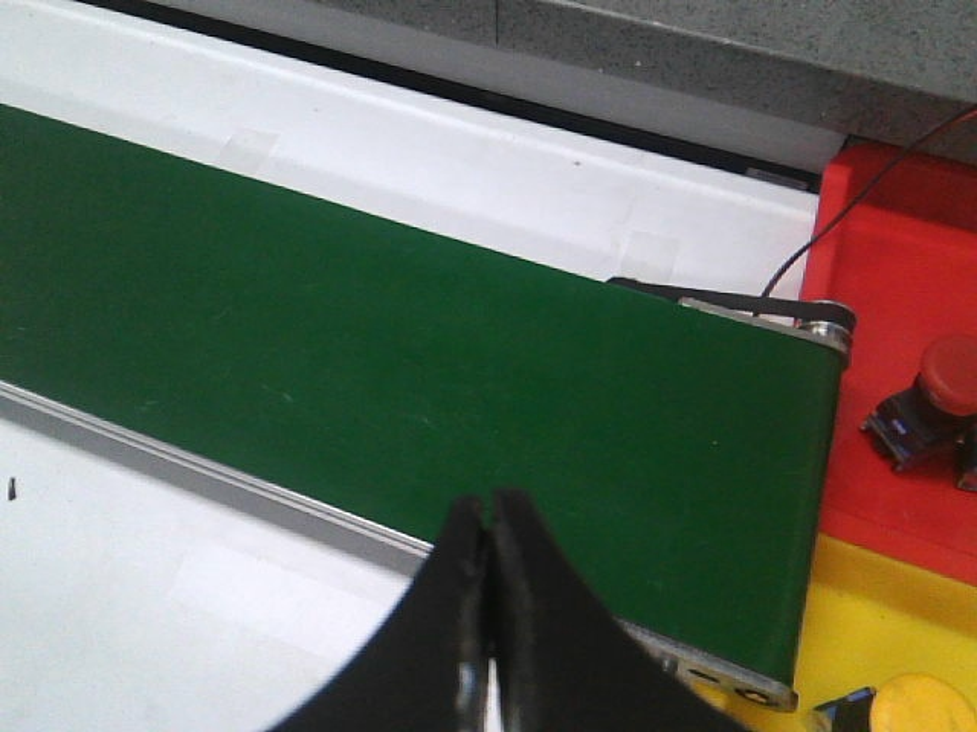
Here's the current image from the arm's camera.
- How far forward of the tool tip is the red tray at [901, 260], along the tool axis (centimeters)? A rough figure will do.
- 35 cm
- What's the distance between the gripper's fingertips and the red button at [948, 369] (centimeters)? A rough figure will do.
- 29 cm
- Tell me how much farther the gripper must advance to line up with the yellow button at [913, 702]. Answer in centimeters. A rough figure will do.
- 10 cm
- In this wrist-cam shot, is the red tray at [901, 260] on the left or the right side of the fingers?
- right
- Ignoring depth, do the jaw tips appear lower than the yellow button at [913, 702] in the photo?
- no
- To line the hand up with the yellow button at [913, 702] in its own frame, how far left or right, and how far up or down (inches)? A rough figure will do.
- 6 in right and 5 in down
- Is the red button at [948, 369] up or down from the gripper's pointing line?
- down
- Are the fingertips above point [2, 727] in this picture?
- yes
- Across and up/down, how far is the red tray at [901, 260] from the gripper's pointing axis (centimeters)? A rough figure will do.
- 24 cm right and 4 cm down
